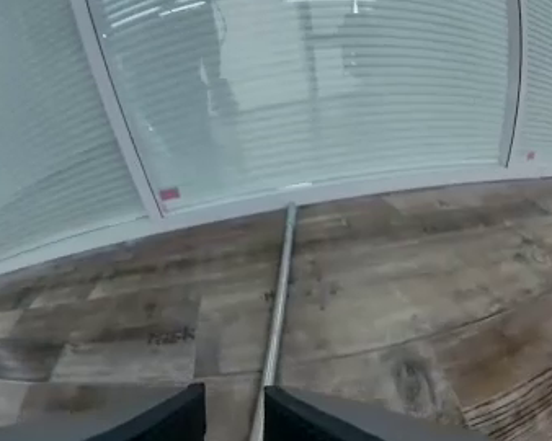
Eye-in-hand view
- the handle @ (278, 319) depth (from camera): 0.307 metres.
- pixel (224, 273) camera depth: 0.406 metres.
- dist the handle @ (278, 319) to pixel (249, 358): 0.066 metres.
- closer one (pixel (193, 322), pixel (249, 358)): Pixel (249, 358).
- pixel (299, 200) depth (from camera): 0.592 metres.
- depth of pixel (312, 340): 0.281 metres.
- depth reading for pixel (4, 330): 0.296 metres.
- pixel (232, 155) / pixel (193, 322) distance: 0.371 metres.
